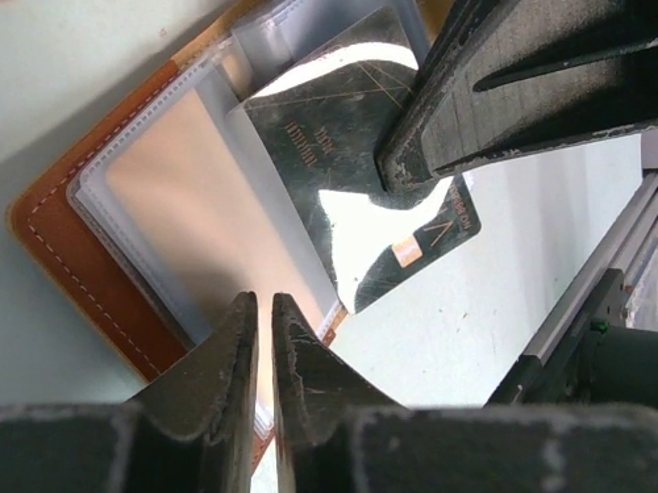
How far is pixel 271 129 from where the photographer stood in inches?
5.82

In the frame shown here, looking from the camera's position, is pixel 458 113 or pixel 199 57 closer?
pixel 199 57

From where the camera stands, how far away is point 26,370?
11.2cm

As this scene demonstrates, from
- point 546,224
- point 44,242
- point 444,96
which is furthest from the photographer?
point 546,224

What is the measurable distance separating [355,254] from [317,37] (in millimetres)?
64

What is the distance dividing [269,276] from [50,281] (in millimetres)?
59

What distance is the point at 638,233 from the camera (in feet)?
1.814

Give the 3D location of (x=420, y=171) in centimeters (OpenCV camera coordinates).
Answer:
(2.6, -2.2, 17.0)

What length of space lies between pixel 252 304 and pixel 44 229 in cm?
5.0

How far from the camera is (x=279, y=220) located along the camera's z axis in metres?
0.156

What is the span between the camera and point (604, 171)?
0.461m

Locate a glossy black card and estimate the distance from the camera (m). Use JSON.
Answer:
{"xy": [341, 130], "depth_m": 0.160}

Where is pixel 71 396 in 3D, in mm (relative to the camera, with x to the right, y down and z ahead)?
(-57, 33, 120)

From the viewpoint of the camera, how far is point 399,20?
6.60 inches

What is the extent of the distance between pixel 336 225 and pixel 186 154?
5.3cm

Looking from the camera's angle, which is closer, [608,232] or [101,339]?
[101,339]

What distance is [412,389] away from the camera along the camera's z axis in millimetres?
240

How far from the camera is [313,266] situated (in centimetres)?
16.7
